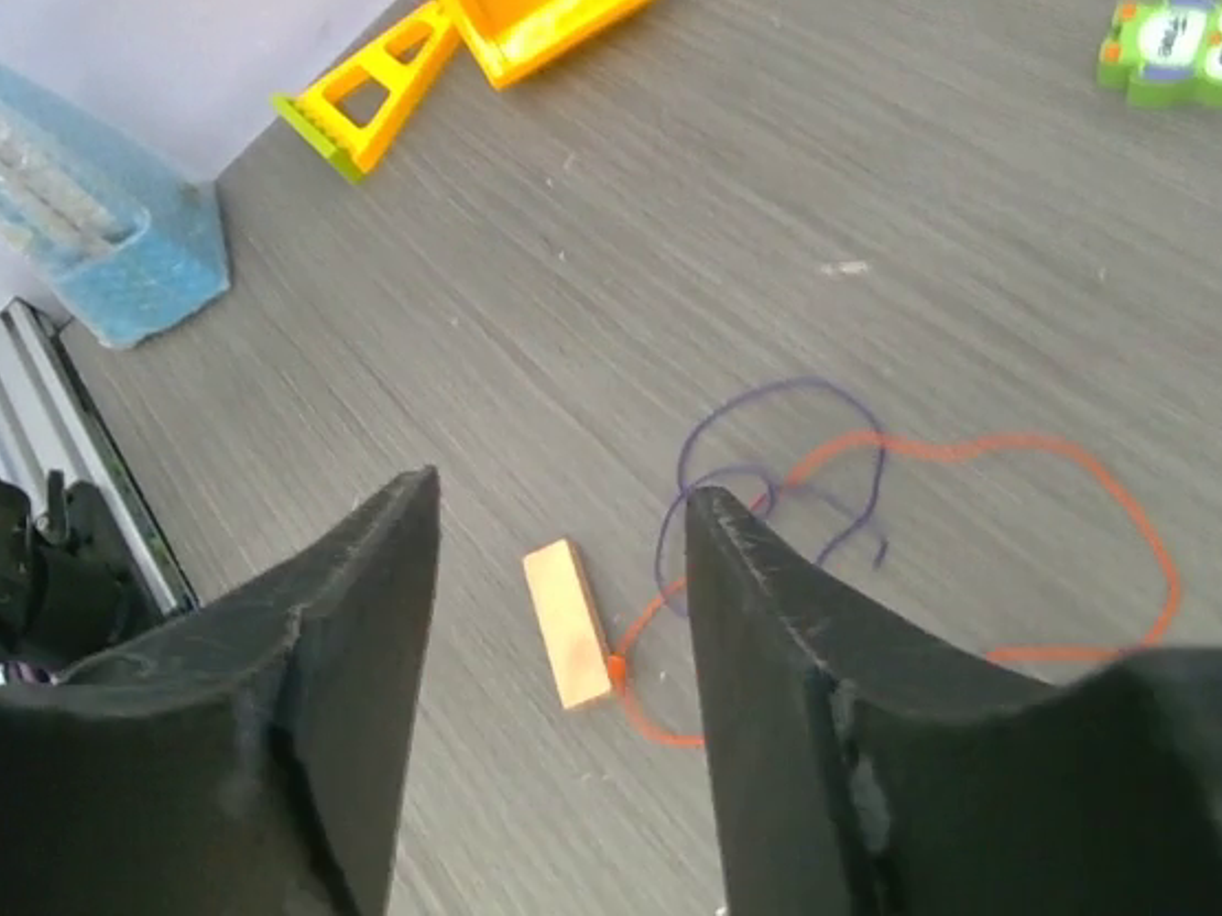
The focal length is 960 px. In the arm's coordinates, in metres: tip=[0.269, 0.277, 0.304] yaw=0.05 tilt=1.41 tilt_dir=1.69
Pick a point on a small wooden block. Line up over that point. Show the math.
Small wooden block: pixel (555, 575)
Where the gripper would land: (849, 758)
Gap right in the picture: about -0.122 m
Gap up in the picture: about 0.085 m
Picture right, in the arm's axes = (cos(yaw), sin(yaw)) = (cos(0.05), sin(0.05)) = (0.999, 0.050)
Picture up, in the arm's axes = (-sin(yaw), cos(yaw)) = (-0.050, 0.999)
Move = gap right * picture right + gap up * picture up = -0.122 * (0.999, 0.050) + 0.085 * (-0.050, 0.999) = (-0.126, 0.079) m
New position = tip + move = (0.269, 0.277) + (-0.126, 0.079) = (0.143, 0.356) m
Length of the move = sqrt((-0.126)^2 + 0.079^2) = 0.149 m
Already lined up (within 0.02 m)? 0.149 >= 0.02, so no
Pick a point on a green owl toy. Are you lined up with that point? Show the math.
Green owl toy: pixel (1192, 47)
Where the gripper would land: (849, 758)
Gap right in the picture: about 0.197 m
Gap up in the picture: about 0.288 m
Picture right, in the arm's axes = (cos(yaw), sin(yaw)) = (cos(0.05), sin(0.05)) = (0.999, 0.050)
Picture up, in the arm's axes = (-sin(yaw), cos(yaw)) = (-0.050, 0.999)
Move = gap right * picture right + gap up * picture up = 0.197 * (0.999, 0.050) + 0.288 * (-0.050, 0.999) = (0.182, 0.298) m
New position = tip + move = (0.269, 0.277) + (0.182, 0.298) = (0.451, 0.575) m
Length of the move = sqrt(0.182^2 + 0.298^2) = 0.349 m
Lined up (within 0.02 m)? 0.349 >= 0.02, so no
